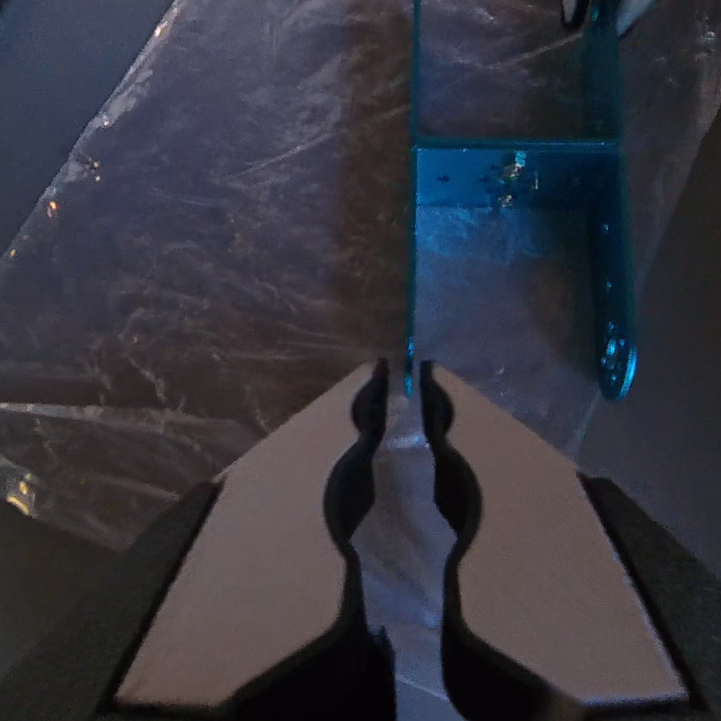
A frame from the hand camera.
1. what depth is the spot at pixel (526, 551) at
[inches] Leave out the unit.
3.0
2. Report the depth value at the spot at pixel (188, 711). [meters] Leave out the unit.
0.060
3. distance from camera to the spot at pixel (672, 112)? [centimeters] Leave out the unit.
18.3
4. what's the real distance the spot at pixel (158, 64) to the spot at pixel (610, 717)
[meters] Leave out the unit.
0.218
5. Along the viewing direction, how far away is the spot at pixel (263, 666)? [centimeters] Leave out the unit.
6.4
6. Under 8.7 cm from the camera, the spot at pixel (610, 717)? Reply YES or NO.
YES
